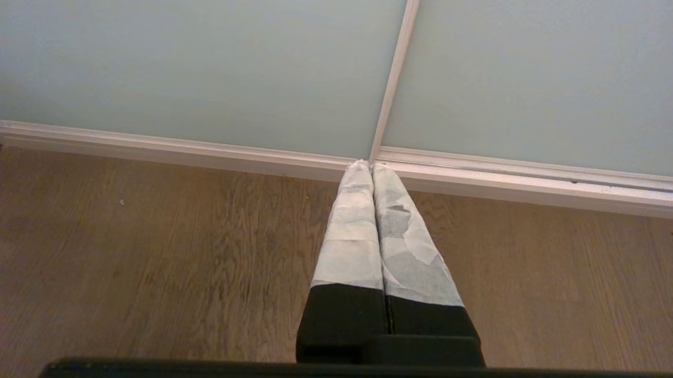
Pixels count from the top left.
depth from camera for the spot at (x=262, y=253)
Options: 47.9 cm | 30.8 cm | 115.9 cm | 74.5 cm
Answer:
74.5 cm
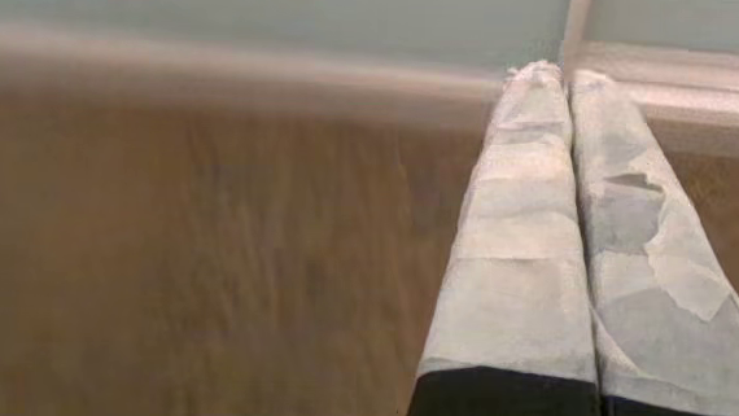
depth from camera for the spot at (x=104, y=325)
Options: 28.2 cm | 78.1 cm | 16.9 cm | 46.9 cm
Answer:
78.1 cm
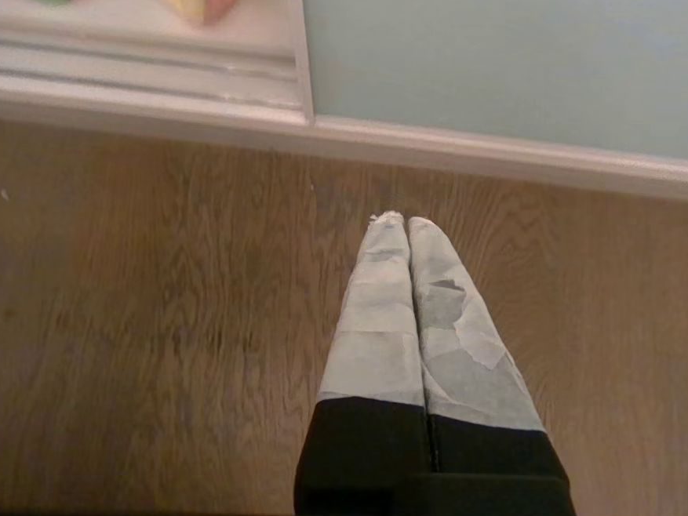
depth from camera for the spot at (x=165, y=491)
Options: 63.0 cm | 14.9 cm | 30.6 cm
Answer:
63.0 cm
